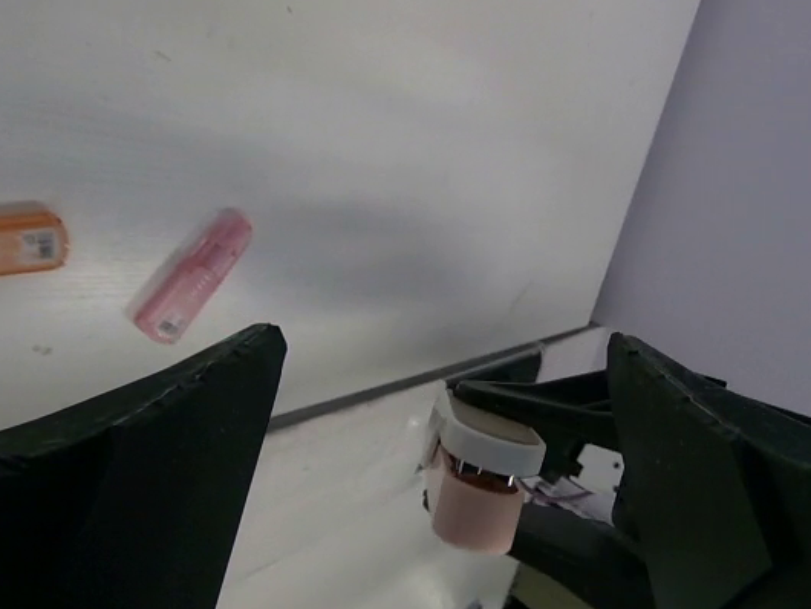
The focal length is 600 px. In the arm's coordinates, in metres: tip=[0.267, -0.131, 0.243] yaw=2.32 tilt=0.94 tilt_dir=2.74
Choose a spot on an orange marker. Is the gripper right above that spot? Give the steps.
Orange marker: pixel (22, 237)
Where the gripper would land: (62, 142)
Offset right in the picture ≈ -0.031 m
Offset up in the picture ≈ -0.034 m
Picture right, in the arm's axes = (cos(yaw), sin(yaw)) = (cos(2.32), sin(2.32)) = (-0.681, 0.732)
Picture up, in the arm's axes = (-sin(yaw), cos(yaw)) = (-0.732, -0.681)
Move = offset right · picture right + offset up · picture up = -0.031 · (-0.681, 0.732) + (-0.034) · (-0.732, -0.681) = (0.046, 0.000) m
Target = tip + move = (0.267, -0.131) + (0.046, 0.000) = (0.313, -0.131) m
Distance to move = √(0.046² + 0.000²) = 0.046 m
Lined up (within 0.02 m)? 0.046 ≥ 0.02, so no
